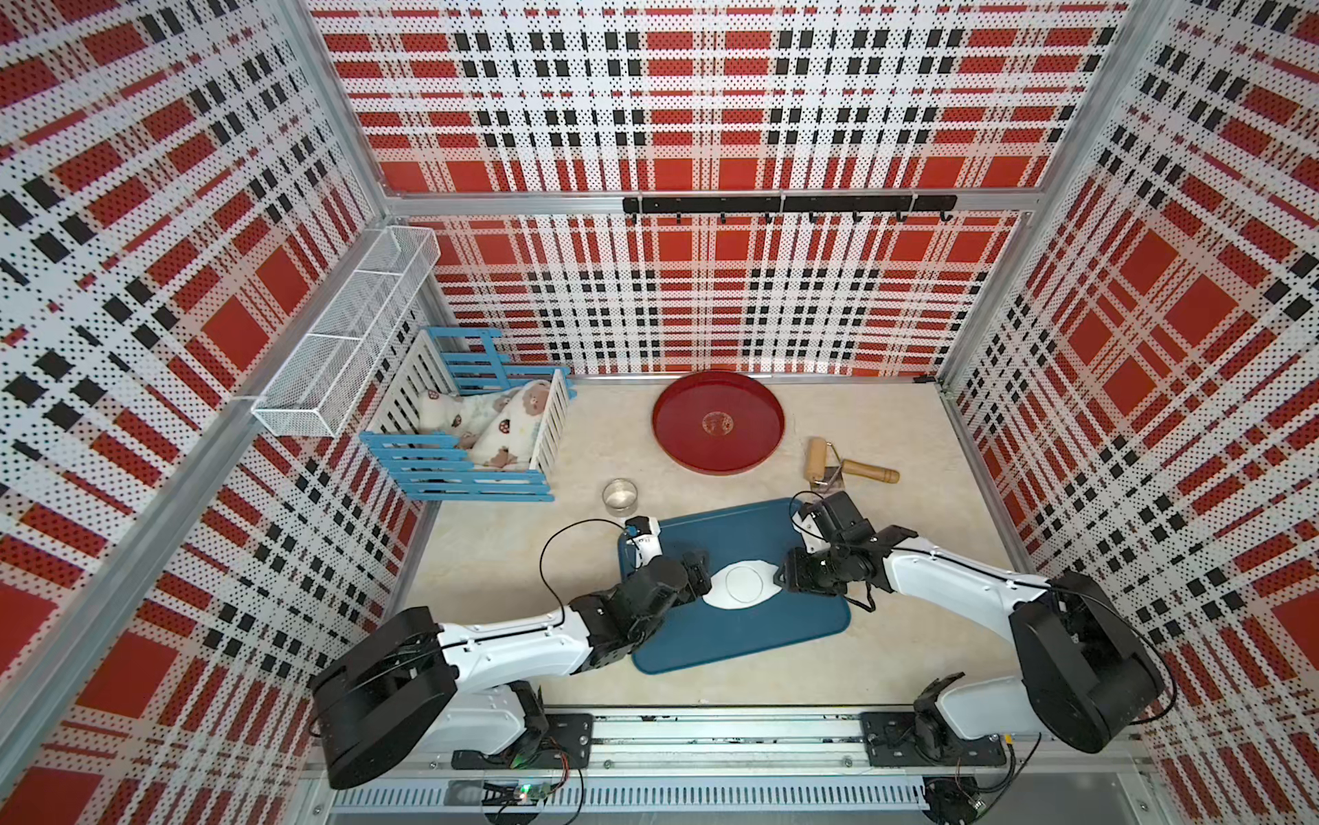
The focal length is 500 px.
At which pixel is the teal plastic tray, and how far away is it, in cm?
(624, 562), 93.4 cm
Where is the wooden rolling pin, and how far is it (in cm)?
(824, 465), 105.3 cm
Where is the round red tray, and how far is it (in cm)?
(726, 423), 114.3 cm
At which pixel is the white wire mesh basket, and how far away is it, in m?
(314, 389), 0.704 m
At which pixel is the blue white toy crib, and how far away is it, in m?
(448, 420), 1.054 m
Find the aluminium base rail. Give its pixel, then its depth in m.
(604, 760), 0.732 m
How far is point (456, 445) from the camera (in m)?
1.061
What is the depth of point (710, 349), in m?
1.248
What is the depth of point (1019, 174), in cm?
90.0
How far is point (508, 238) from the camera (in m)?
0.997
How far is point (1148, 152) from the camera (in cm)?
72.9
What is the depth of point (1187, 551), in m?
0.680
